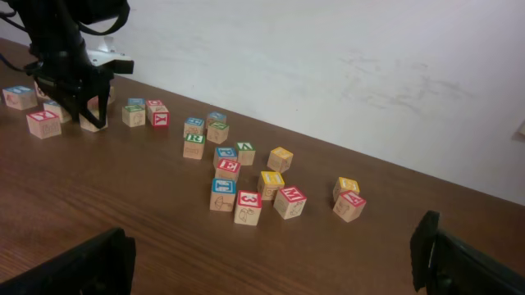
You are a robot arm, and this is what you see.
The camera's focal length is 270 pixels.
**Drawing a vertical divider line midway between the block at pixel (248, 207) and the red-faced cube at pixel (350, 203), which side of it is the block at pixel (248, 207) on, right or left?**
Left

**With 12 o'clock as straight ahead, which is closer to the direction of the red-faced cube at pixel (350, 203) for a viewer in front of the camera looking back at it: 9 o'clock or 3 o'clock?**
9 o'clock

